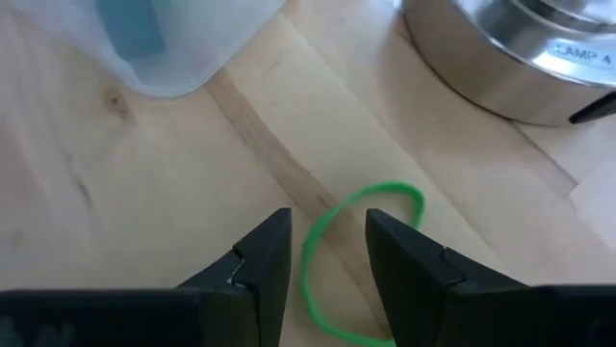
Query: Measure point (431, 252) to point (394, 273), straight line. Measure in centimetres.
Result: approximately 1.4 cm
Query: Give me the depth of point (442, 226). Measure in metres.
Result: approximately 0.131 m
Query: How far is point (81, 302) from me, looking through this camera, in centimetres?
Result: approximately 3.3 cm
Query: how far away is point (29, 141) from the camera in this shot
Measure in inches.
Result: approximately 5.1 in
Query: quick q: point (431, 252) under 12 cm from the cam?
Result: yes
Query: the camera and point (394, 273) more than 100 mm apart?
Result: no
